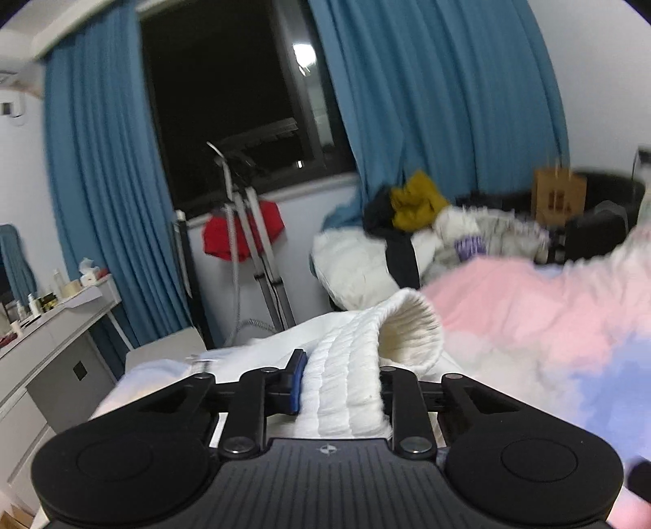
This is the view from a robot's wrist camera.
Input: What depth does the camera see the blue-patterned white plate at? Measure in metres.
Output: I can't see the blue-patterned white plate here.
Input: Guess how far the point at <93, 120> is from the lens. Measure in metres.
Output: In camera coordinates, the point at <93, 120> has a depth of 1.22 m.
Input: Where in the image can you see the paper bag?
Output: <560, 195>
